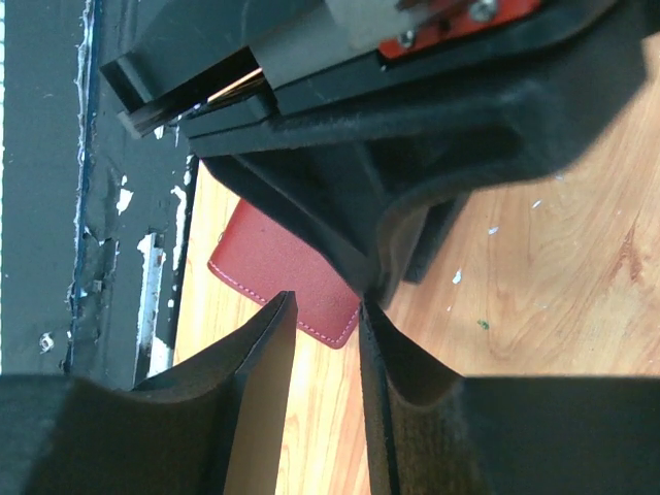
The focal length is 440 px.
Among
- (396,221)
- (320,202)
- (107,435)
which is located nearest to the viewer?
(107,435)

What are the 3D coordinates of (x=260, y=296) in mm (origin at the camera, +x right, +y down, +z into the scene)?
(-32, 23, 210)

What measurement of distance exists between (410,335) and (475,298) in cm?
3.6

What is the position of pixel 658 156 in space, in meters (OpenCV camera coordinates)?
(0.131, -0.036, 0.171)

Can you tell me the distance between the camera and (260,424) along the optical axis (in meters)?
0.092

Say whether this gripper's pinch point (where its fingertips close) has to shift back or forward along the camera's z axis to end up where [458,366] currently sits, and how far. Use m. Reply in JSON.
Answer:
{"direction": "forward", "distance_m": 0.061}

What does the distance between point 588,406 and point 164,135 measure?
0.764ft

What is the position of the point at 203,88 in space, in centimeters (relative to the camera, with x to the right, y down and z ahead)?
(-2.8, -3.6, 10.0)

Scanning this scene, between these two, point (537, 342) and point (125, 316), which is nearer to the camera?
point (537, 342)

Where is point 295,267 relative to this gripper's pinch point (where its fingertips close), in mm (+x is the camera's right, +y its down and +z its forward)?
(-14, -9, 56)

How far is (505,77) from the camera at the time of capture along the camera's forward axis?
0.043 meters

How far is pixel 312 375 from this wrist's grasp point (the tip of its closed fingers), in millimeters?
97

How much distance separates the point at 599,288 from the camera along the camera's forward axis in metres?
0.186

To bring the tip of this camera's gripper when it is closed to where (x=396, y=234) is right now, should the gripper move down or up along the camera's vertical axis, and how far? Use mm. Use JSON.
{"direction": "up", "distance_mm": 22}

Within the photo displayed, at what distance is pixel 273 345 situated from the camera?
0.353 ft

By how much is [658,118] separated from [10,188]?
325 mm

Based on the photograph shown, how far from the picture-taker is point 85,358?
26.9cm

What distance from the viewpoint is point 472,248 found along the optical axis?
198 millimetres

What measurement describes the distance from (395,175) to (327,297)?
0.129m

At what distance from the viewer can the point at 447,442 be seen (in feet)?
0.127

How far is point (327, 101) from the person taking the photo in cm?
6.2

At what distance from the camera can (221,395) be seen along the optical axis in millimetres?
67

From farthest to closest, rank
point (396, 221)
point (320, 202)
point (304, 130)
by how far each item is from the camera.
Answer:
point (320, 202)
point (396, 221)
point (304, 130)

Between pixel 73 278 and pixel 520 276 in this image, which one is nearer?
pixel 520 276

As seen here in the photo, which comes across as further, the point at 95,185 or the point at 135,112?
the point at 95,185

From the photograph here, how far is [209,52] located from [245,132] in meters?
0.025

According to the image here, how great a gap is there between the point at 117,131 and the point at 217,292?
10.0 cm
